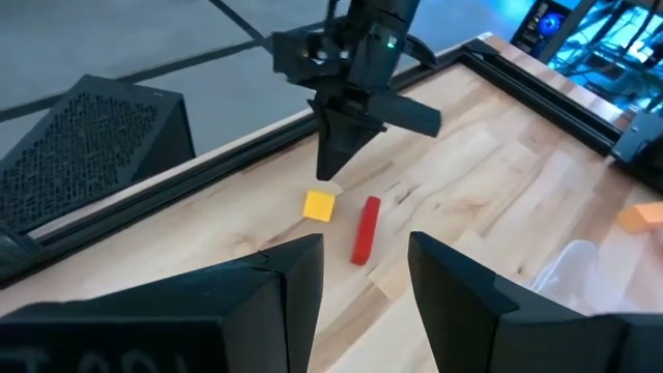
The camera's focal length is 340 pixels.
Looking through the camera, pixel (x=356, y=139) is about 0.317 metres away.
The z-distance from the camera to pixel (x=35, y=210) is 0.584 metres.
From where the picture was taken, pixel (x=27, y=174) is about 0.621 metres away.
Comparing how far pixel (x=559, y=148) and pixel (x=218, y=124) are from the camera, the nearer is pixel (x=559, y=148).
